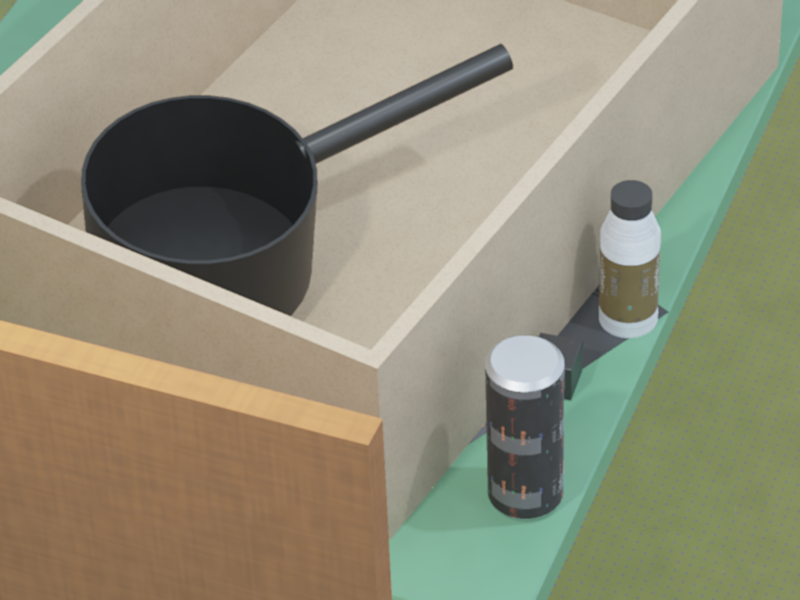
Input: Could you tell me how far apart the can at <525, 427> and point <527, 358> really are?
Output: 5 cm.
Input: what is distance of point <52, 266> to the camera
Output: 207 cm.
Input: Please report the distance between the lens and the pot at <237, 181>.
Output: 225 cm.
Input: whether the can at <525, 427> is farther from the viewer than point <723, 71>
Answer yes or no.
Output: No.
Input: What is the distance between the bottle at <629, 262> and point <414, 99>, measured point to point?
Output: 20 cm.
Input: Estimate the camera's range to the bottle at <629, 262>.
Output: 214 cm.
